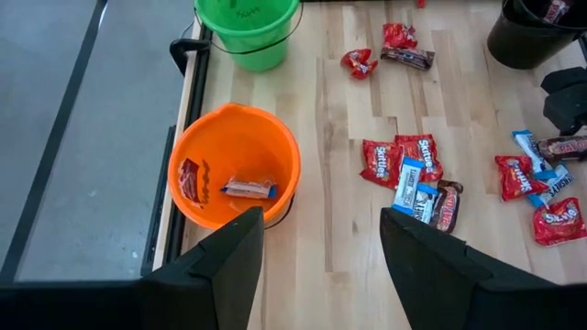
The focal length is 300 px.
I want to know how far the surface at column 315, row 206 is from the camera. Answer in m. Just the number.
0.489
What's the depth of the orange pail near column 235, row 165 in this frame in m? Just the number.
0.491
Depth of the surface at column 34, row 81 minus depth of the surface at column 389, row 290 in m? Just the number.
1.228
